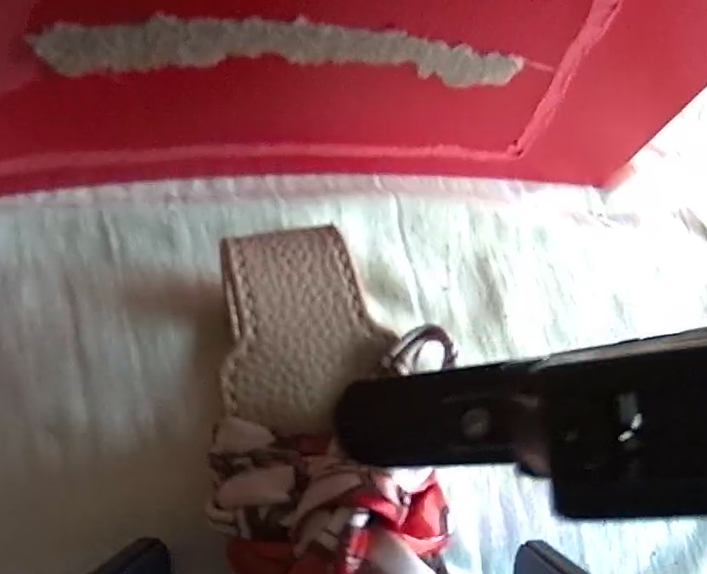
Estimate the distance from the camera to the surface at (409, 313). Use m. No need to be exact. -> 0.19 m
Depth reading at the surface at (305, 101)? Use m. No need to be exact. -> 0.16 m
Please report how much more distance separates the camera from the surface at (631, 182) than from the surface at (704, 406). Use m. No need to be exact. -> 0.17 m
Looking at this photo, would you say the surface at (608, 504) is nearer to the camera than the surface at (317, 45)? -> yes
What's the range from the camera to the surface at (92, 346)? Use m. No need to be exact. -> 0.16 m
